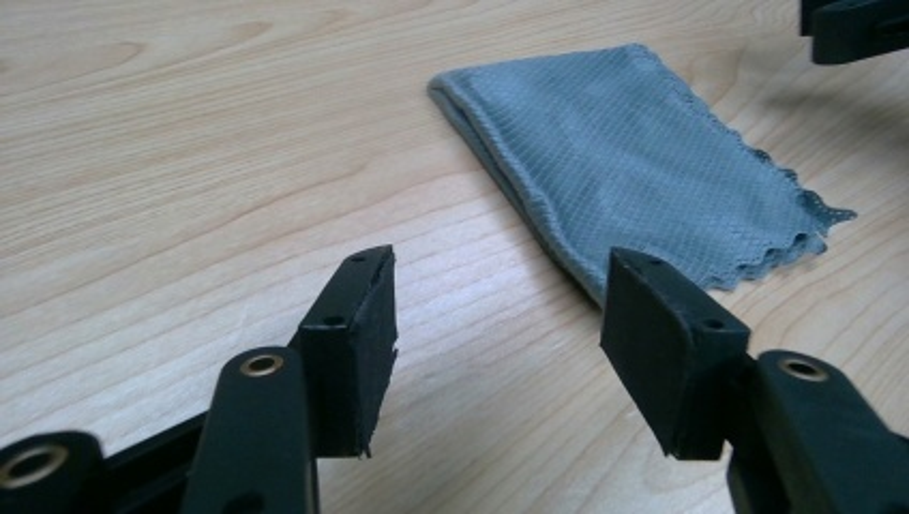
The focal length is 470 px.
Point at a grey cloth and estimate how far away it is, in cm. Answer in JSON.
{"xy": [620, 165], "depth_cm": 18.3}
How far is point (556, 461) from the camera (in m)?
0.116
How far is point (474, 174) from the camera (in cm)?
17.0
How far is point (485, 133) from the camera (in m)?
0.172
